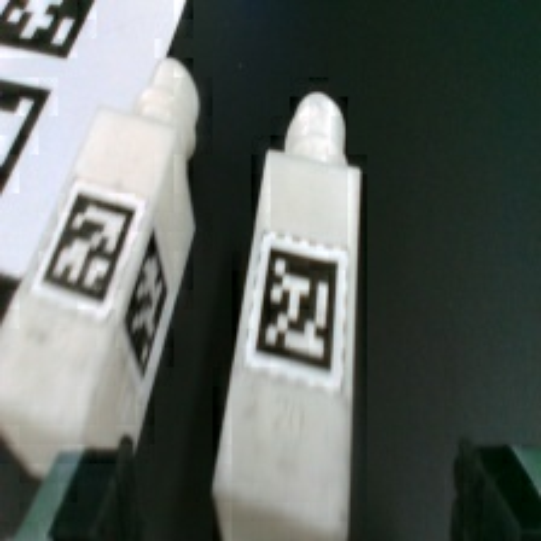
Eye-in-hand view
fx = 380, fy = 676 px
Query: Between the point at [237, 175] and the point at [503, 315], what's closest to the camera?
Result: The point at [503, 315]
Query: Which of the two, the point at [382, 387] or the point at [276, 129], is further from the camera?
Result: The point at [276, 129]
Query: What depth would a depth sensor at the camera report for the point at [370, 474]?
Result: About 4.7 inches
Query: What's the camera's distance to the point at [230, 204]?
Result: About 6.3 inches
